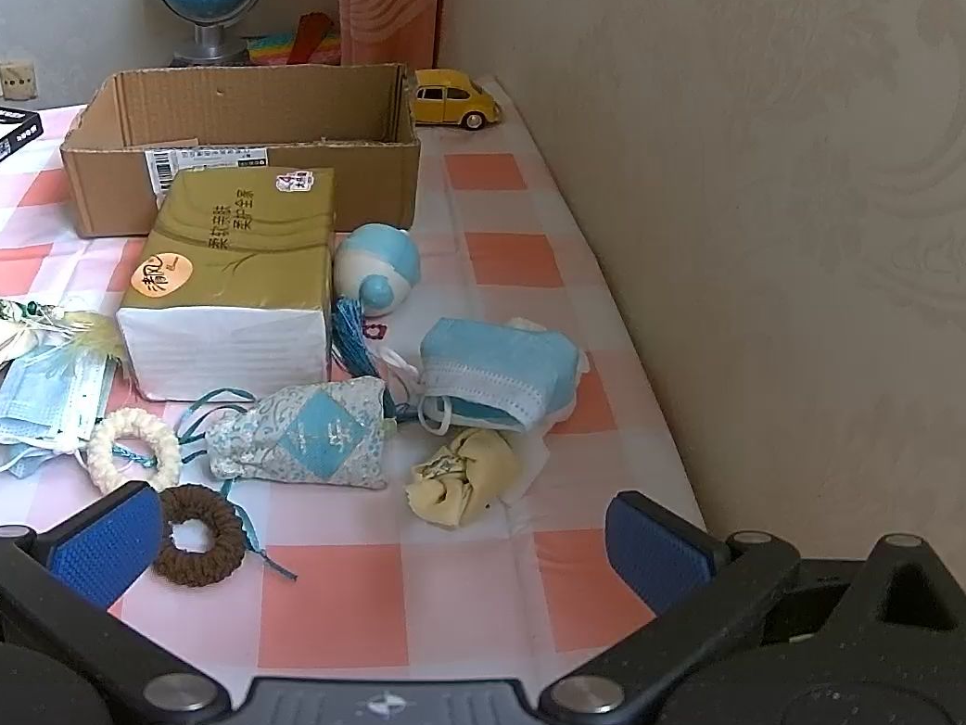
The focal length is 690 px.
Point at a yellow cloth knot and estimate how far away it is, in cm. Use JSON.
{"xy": [466, 476], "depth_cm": 27.5}
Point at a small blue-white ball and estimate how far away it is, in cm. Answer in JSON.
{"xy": [378, 268], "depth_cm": 35.7}
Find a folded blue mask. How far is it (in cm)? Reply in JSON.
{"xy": [494, 375], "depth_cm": 26.7}
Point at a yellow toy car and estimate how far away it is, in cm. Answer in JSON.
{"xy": [457, 98], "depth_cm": 55.8}
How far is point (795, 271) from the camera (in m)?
0.24
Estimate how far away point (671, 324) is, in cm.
34.2
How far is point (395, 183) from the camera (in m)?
0.42
